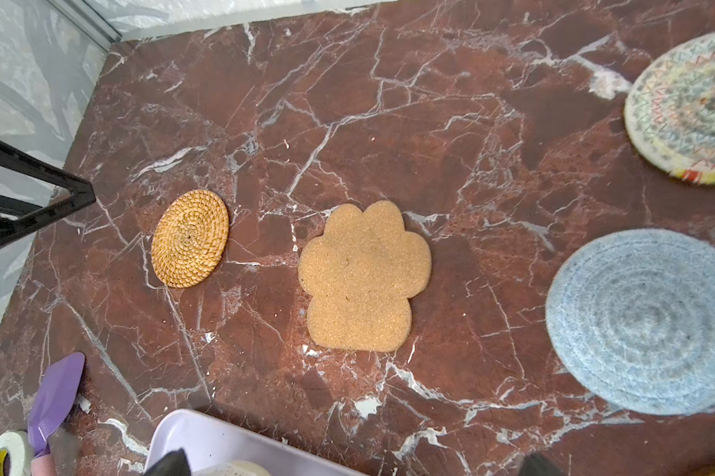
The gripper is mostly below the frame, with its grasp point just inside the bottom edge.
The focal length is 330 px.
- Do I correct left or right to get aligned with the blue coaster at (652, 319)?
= right
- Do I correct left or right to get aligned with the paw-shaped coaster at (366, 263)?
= right
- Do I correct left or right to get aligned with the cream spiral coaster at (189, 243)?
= left
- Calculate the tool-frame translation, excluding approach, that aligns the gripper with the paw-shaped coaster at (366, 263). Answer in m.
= right by 0.018 and down by 0.031
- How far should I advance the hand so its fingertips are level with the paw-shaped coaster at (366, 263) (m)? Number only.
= 0.196
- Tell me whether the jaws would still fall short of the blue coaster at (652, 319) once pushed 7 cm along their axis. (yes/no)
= Yes
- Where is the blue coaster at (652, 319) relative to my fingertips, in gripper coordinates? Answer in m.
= right by 0.190, down by 0.027 and forward by 0.109
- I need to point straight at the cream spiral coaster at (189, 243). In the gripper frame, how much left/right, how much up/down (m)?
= left by 0.170 and down by 0.046
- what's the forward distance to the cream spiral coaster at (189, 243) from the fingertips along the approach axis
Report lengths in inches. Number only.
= 11.1
